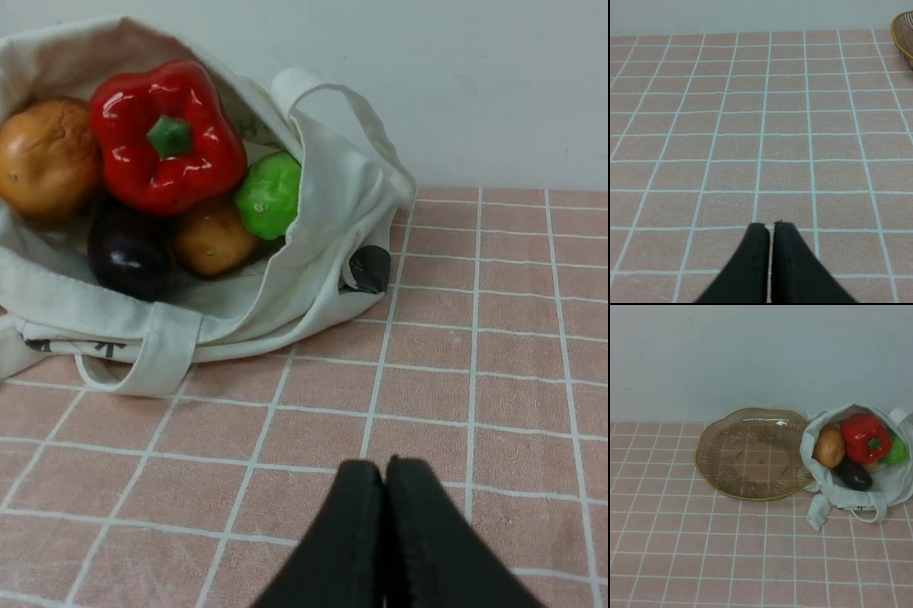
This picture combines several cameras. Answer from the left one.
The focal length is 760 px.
[request] Camera-to-pepper at x=167, y=134 range? (Unit: millimetres) A rough figure will do.
[reply] 405 millimetres
[request] the depth at the surface at x=347, y=26? (Unit: millimetres) A rough figure will do.
[reply] 535 millimetres
[request] which one closer to camera, the surface at x=212, y=562 or the surface at x=192, y=127?
[reply] The surface at x=212, y=562
